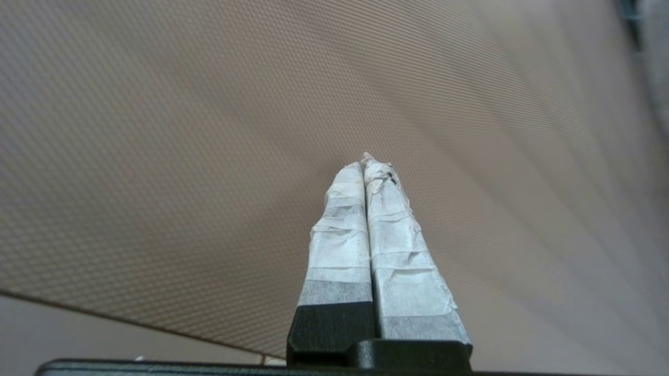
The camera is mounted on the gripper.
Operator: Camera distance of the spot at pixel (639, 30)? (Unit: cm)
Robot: 40.1cm
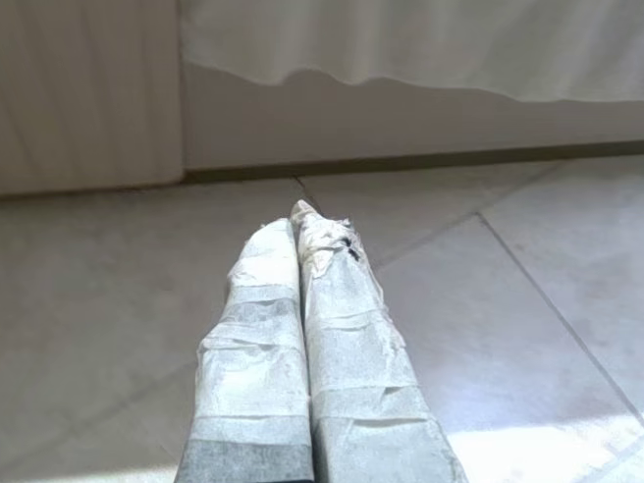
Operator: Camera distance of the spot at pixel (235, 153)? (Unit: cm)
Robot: 76.4cm
